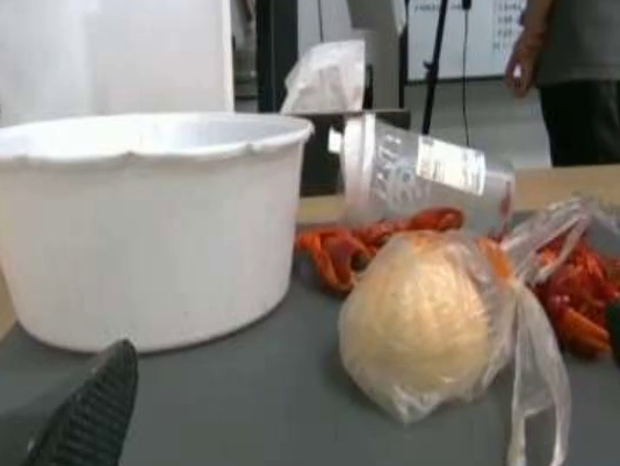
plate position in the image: Plate not found
